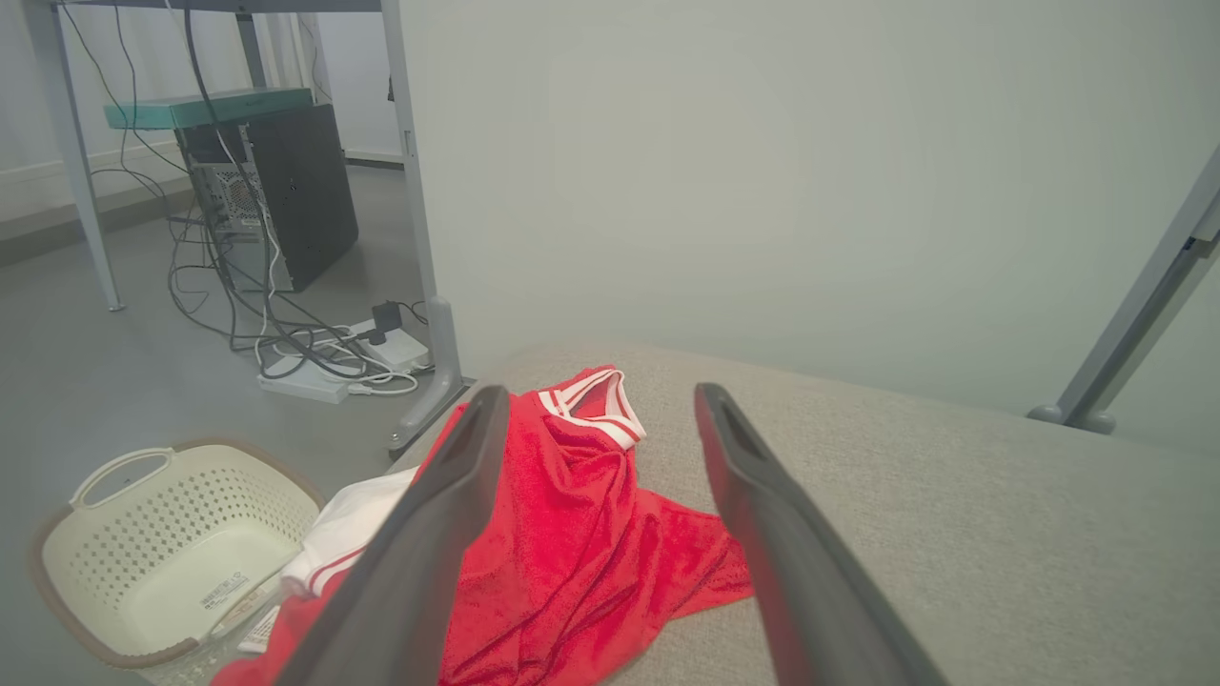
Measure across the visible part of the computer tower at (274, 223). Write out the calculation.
Real size: about 44.8 cm
Endpoints: (255, 118), (287, 291)
Apparent size = sqrt((287 - 255)^2 + (291 - 118)^2) = 176 px
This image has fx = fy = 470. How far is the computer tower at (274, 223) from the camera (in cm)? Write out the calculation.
Distance = focal length * real size / apparent size = 470 * 44.8 / 176 = 119.6 cm
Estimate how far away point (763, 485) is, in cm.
7.7
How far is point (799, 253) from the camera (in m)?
0.62
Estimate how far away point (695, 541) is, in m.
0.24
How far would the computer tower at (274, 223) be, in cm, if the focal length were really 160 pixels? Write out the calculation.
Distance = focal length * real size / apparent size = 160 * 44.8 / 176 = 40.7 cm
